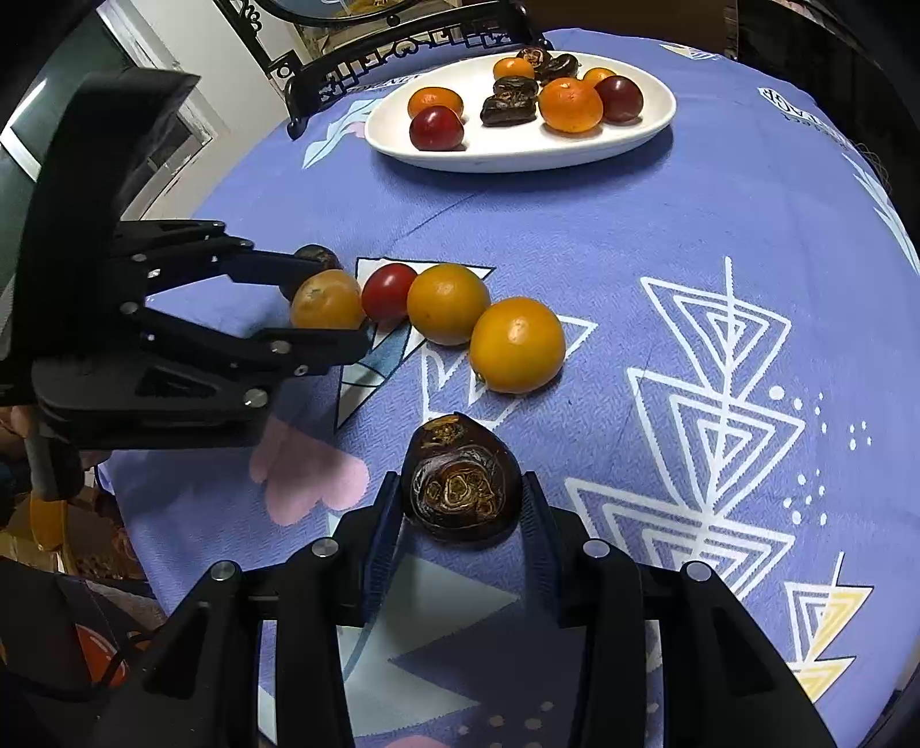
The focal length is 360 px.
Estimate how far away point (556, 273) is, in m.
0.164
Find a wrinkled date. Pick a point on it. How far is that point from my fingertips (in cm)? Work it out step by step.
Where the fingertips would meet: pixel (464, 489), depth ≈ 12.9 cm
Wrinkled date: pixel (460, 484), depth ≈ 11.0 cm
Ahead = object depth - fingertip depth = 11.0 - 12.9 = -1.9 cm
Right of the fingertips ≈ -0.1 cm
Down from the fingertips ≈ -0.7 cm
Straight-line distance = √(ahead² + right² + down²) = √((-1.9)² + (-0.1)² + (-0.7)²) = 2.0 cm
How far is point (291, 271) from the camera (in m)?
0.166
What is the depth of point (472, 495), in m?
0.109
